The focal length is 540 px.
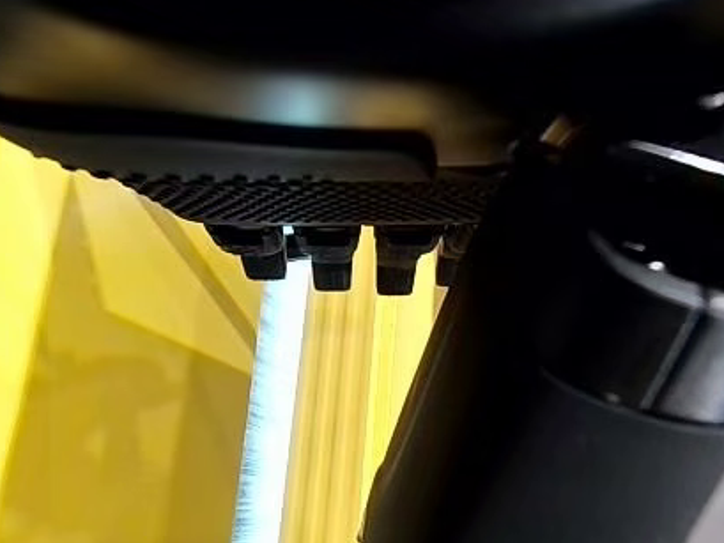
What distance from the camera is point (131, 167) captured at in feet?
0.224

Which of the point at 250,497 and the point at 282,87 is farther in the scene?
the point at 250,497

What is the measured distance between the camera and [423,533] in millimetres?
70

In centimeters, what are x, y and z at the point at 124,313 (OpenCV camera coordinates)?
(-27.0, 5.0, 61.8)

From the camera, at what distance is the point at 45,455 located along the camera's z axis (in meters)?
0.512

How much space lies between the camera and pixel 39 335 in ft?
1.712

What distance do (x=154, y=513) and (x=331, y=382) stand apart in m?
0.470

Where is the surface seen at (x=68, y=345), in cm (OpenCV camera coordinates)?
(-29.8, 7.7, 54.7)

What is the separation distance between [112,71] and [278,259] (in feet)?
0.375

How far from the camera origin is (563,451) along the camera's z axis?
0.190ft

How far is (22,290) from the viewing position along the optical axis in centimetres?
51.3

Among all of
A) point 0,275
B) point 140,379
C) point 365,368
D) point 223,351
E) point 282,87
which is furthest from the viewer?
point 223,351

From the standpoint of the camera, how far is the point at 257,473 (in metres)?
0.844

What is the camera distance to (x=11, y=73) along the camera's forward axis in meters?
0.053

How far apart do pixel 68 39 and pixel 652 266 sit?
58 mm

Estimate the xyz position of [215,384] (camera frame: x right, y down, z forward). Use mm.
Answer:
(-208, 163, 754)

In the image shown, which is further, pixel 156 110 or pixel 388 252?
pixel 388 252

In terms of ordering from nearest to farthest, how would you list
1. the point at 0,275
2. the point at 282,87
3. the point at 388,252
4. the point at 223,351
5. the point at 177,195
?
the point at 282,87 → the point at 177,195 → the point at 388,252 → the point at 0,275 → the point at 223,351

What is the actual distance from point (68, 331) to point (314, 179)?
1.853 feet

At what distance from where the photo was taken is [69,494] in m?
0.530

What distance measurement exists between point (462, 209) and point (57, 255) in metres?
0.564

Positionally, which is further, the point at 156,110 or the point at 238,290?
the point at 238,290
